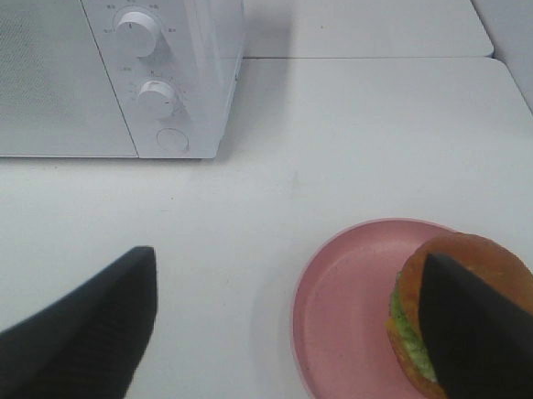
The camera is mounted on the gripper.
Would choosing the numbered dial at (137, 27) be an error if the request was for whichever of the numbered dial and the burger is further left in the image? No.
Explaining to a person looking back at the camera: is the numbered dial on their right or left relative to the burger? Right.
